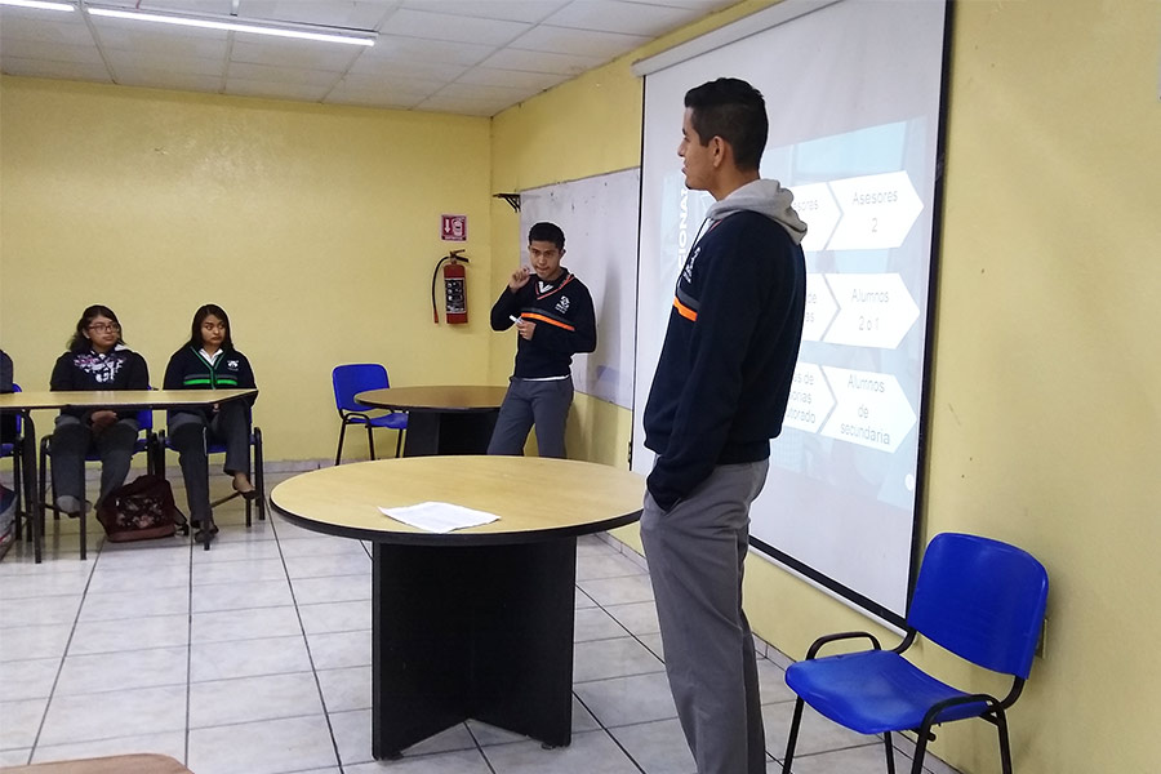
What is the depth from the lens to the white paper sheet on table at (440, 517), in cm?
255.7
